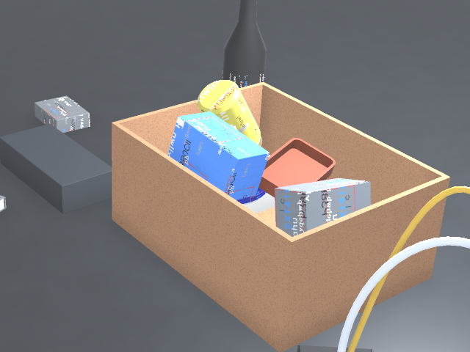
- I'm wondering how far pixel (24, 339) is from the box at (62, 114).
- 63 centimetres.
- Find the distance between pixel (352, 118) and pixel (263, 297).
- 74 centimetres.
- I'd like to know the distance between pixel (98, 118) and pixel (341, 146).
- 56 centimetres.
- How do pixel (24, 339) and pixel (98, 118) compare, which is closer to the camera?
- Pixel (24, 339).
- Looking at this photo, what's the depth of the box at (62, 114)?
- 173 centimetres.
- Let me know whether pixel (263, 297) is farther from the camera than 250 centimetres. (yes/no)
- No.
